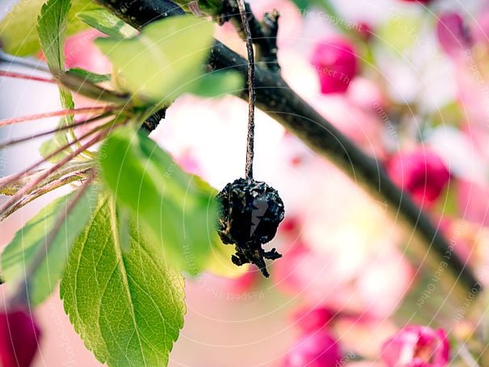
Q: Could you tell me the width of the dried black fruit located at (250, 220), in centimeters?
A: 0.9
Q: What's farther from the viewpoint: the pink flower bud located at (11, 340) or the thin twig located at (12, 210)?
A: pink flower bud
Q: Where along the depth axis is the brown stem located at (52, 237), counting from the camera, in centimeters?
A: 12.8
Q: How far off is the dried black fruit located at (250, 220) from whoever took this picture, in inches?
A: 5.0
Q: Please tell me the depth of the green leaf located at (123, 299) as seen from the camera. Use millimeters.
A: 142
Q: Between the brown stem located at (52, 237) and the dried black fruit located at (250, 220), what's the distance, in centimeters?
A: 2.8
